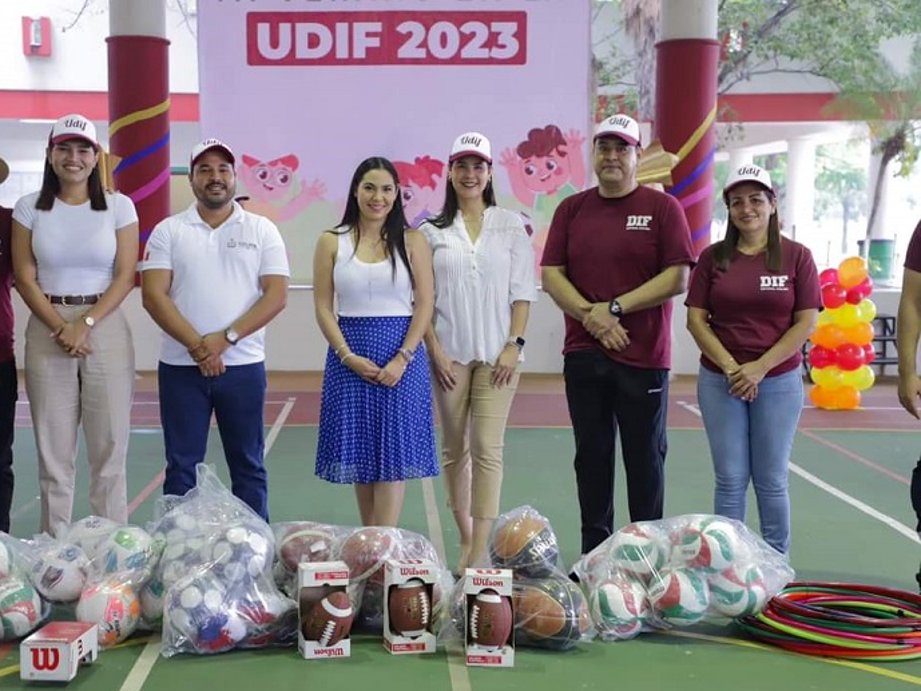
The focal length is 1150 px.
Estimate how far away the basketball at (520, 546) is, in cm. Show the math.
Edges: (526, 505), (526, 577)
Actual span ≈ 28.4 cm
Span in the image = 577 − 505 = 72 px
Depth = focal length × actual span / span in the image = 1150 × 28.4 / 72 = 453.6 cm
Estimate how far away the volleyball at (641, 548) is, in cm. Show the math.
Edges: (646, 522), (646, 582)
Actual span ≈ 23.4 cm
Span in the image = 582 − 522 = 60 px
Depth = focal length × actual span / span in the image = 1150 × 23.4 / 60 = 448.5 cm
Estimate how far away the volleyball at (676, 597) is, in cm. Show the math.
Edges: (649, 597), (710, 597)
Actual span ≈ 23.3 cm
Span in the image = 710 − 649 = 61 px
Depth = focal length × actual span / span in the image = 1150 × 23.3 / 61 = 439.3 cm
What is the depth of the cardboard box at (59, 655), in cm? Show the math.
Edges: (19, 648), (99, 648)
Actual span ≈ 27.2 cm
Span in the image = 99 − 19 = 80 px
Depth = focal length × actual span / span in the image = 1150 × 27.2 / 80 = 391.0 cm
